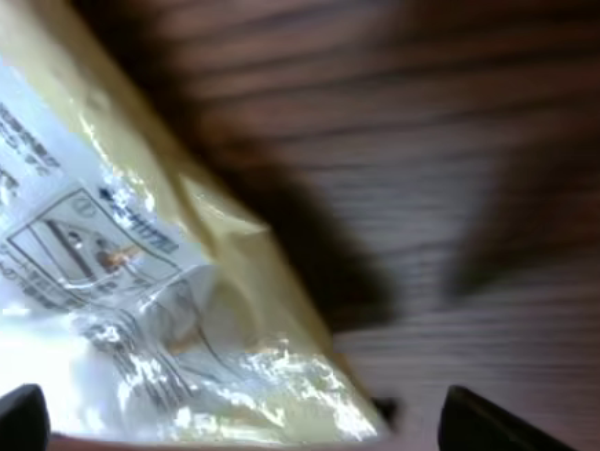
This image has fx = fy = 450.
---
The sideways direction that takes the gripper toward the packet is left.
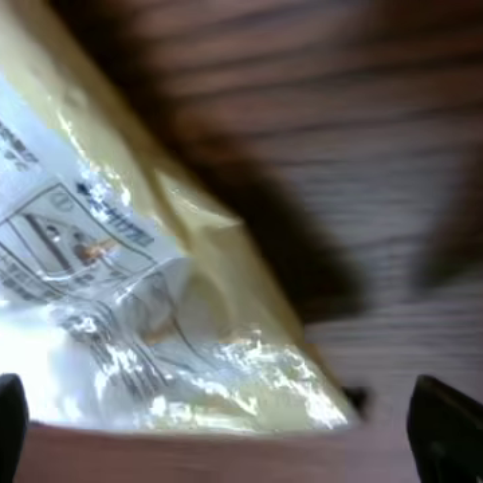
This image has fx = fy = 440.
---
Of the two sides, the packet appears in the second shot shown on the left.
